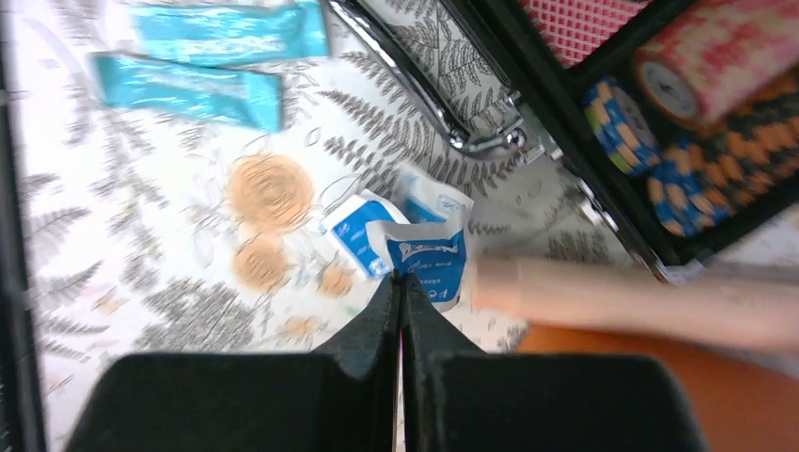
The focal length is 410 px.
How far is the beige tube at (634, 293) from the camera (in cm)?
20.8
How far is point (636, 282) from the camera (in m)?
0.194
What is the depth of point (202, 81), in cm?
17.1
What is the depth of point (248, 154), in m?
0.190
